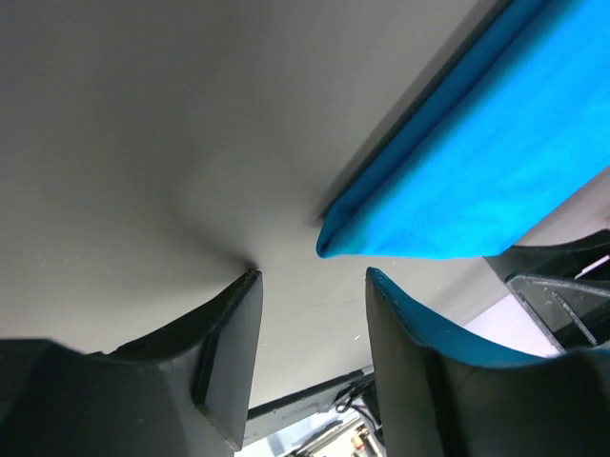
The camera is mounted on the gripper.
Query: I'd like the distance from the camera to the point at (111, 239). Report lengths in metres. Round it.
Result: 0.10 m
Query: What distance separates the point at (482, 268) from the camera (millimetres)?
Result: 390 mm
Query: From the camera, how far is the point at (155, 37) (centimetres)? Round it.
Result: 7 cm
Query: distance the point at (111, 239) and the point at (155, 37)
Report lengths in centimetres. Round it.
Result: 6 cm
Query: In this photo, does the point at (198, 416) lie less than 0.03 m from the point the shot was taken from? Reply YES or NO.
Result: NO
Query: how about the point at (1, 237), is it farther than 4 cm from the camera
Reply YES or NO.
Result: YES
